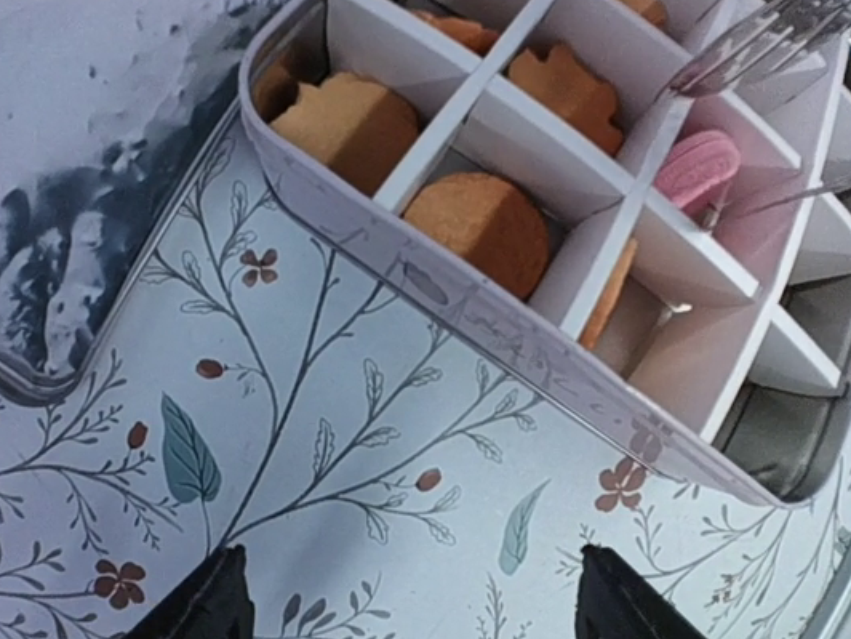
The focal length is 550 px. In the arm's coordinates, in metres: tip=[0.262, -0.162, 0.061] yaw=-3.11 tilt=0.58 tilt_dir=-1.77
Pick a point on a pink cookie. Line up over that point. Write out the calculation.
Pink cookie: at (699, 165)
Spot straight below the gripper: (386, 502)
Offset right in the image ≈ 0.079 m
Offset up in the image ≈ 0.093 m
Image right, in the arm's axes = (cos(yaw), sin(yaw)) = (cos(-3.11), sin(-3.11)) = (-1.000, -0.032)
Image up, in the arm's axes = (-sin(yaw), cos(yaw)) = (0.032, -1.000)
Move = offset right × image right + offset up × image up = 0.079 × (-1.000, -0.032) + 0.093 × (0.032, -1.000) = (-0.076, -0.096) m
New position = tip + move = (0.262, -0.162) + (-0.076, -0.096) = (0.186, -0.258) m
Length of the move = √((-0.076)² + (-0.096)²) = 0.122 m
Lined up to begin with (within 0.02 m)? 0.122 ≥ 0.02, so no
